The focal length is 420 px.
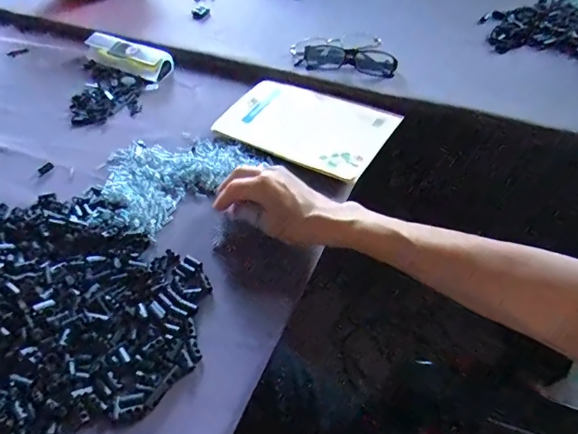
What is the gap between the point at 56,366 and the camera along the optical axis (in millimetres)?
348

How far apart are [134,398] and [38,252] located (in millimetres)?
193

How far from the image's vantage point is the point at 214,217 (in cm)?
45.2

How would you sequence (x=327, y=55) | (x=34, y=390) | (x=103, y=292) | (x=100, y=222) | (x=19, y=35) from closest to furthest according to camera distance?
1. (x=34, y=390)
2. (x=103, y=292)
3. (x=100, y=222)
4. (x=327, y=55)
5. (x=19, y=35)

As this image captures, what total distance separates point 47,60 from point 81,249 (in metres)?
0.466

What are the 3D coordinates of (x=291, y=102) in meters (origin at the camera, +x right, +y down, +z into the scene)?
(0.004, -0.157, 0.577)

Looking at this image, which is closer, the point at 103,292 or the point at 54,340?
the point at 54,340

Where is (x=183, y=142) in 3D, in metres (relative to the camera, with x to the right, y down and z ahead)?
(-0.135, -0.096, 0.539)

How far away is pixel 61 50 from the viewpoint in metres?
0.735

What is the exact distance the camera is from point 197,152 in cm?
52.9

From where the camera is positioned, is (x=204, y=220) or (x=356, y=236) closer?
(x=356, y=236)

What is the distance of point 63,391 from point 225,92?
44.4 centimetres

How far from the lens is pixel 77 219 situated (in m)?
0.458

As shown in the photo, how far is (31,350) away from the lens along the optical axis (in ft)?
1.164

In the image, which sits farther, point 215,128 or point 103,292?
point 215,128

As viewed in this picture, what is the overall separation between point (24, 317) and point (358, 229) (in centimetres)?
30.6

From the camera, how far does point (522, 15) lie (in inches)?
26.33

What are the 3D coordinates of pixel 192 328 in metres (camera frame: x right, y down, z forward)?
(-0.086, 0.099, 0.371)

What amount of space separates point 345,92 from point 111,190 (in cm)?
34.1

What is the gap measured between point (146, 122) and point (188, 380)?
37.7 centimetres

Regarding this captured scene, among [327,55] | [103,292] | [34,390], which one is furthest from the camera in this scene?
[327,55]

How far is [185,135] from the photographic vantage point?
1.798 ft

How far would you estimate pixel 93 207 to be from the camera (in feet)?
1.552
